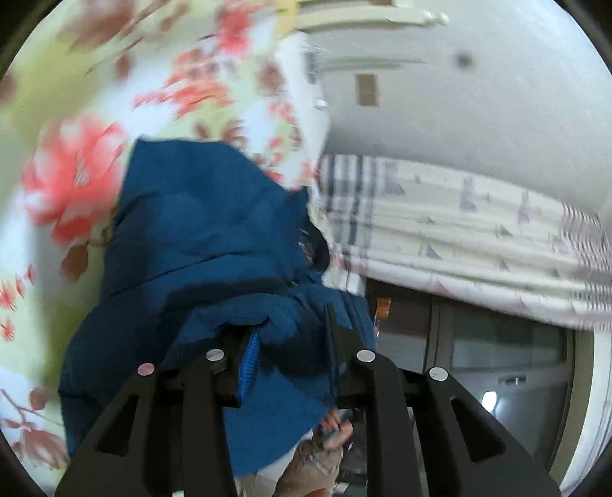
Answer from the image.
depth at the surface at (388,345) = 1241 millimeters
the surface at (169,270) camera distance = 122 millimeters
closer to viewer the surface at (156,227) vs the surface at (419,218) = the surface at (156,227)
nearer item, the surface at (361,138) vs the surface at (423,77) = the surface at (423,77)
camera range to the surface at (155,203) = 122 millimeters
